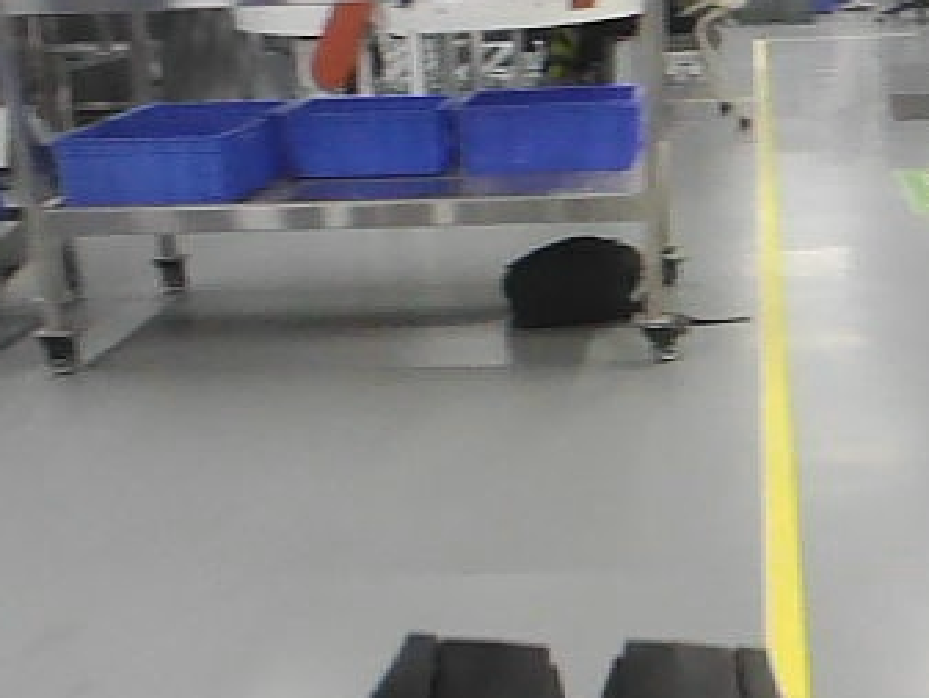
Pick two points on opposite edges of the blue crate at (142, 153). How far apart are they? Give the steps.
Real size ≈ 53.7 cm
Opposite edges: (56, 156), (282, 150)
Size in the image = √((282 − 56)² + (156 − 150)²) = 226 px
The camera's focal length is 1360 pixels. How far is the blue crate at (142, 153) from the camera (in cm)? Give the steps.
Depth = focal length × real size ÷ size in the image = 1360 × 53.7 ÷ 226 = 323.2 cm
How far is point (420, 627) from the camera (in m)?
1.980
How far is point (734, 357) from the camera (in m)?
3.038
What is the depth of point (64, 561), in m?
2.251
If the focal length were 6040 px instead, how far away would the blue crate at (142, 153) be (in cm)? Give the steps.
Depth = focal length × real size ÷ size in the image = 6040 × 53.7 ÷ 226 = 1435.2 cm
